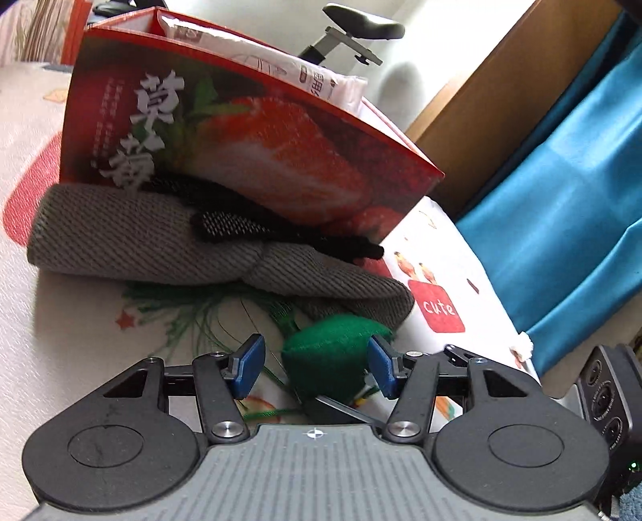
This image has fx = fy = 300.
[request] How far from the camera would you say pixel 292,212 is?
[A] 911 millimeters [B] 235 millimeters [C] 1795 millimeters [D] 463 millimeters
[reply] [B]
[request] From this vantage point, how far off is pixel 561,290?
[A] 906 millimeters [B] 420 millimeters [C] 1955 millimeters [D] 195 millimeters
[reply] [B]
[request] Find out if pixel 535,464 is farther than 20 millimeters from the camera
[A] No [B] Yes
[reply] [B]
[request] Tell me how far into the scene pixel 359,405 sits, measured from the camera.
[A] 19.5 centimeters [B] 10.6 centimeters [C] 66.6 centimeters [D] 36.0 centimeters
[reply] [A]
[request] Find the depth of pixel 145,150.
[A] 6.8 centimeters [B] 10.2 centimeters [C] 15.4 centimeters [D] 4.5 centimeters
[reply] [C]
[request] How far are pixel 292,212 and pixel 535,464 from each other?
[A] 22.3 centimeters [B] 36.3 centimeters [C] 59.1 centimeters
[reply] [A]
